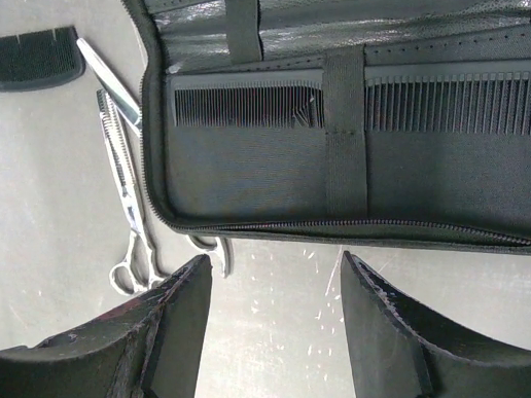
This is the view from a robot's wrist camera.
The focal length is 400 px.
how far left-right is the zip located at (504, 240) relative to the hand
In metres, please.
The side offset from the fingertips to the zip located at (504, 240) works out to 0.093 m to the right.
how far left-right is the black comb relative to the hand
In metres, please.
The side offset from the fingertips to the black comb works out to 0.162 m to the left.
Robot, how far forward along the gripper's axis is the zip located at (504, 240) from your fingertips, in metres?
To be level with the zip located at (504, 240), the gripper must still advance 0.014 m.
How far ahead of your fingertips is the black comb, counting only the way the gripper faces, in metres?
The axial distance from the jaws to the black comb is 0.168 m.
